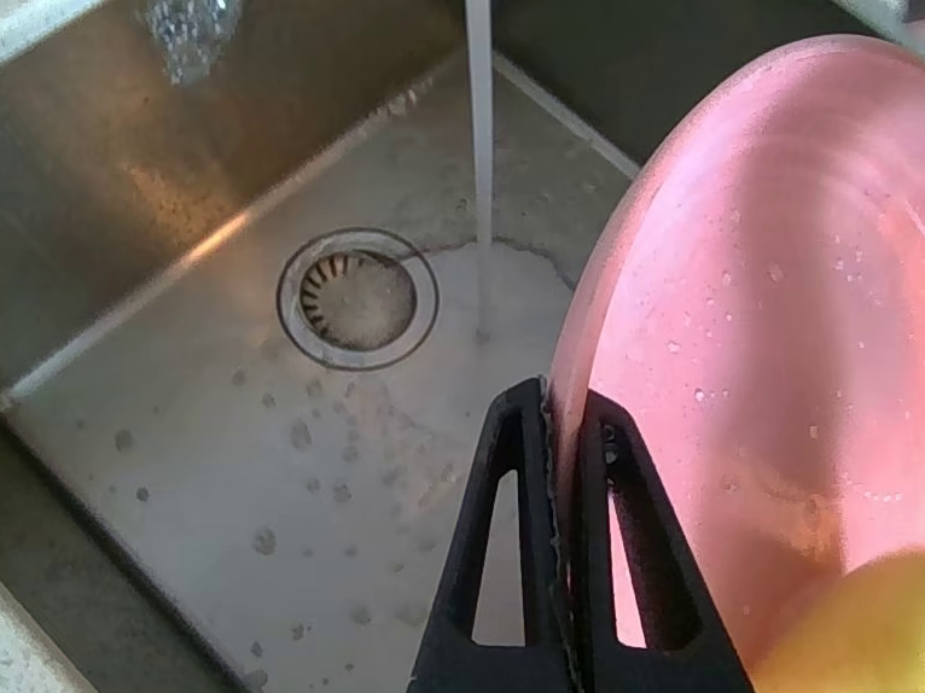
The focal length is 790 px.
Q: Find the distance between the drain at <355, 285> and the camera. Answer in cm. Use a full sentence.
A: Relative to the camera, the drain at <355, 285> sits at a depth of 60.2 cm.
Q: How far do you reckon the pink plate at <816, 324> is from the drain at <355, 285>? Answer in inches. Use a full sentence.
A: Measured in 3D, the distance from the pink plate at <816, 324> to the drain at <355, 285> is 17.7 in.
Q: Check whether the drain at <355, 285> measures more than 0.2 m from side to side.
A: No
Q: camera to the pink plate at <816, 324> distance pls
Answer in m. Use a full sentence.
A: The camera is separated from the pink plate at <816, 324> by 0.197 m.
